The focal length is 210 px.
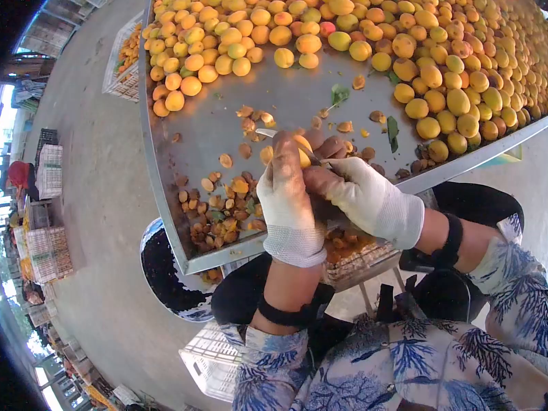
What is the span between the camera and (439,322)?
21.6 centimetres

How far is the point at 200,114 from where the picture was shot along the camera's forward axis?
395 mm

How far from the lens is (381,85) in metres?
0.31

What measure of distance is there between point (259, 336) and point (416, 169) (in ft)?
1.16

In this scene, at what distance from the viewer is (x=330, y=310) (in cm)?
82.1

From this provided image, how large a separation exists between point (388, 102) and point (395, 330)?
388 millimetres

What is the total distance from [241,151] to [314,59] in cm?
22.0

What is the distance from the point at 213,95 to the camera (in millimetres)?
390

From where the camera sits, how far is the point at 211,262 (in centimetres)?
34.4

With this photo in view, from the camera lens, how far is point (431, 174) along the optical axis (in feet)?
0.82

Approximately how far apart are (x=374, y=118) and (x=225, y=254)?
1.124 ft

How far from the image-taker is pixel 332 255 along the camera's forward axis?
0.65 m

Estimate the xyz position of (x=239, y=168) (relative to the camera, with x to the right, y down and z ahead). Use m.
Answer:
(-0.063, -0.066, 0.372)

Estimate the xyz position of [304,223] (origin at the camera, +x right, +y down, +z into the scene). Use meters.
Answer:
(0.029, 0.018, 0.200)

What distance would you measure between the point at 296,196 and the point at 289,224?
2.8cm

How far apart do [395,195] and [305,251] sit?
0.343 ft

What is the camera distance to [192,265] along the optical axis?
1.164 ft

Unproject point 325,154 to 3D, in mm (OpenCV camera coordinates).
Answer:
(60, -60, 237)
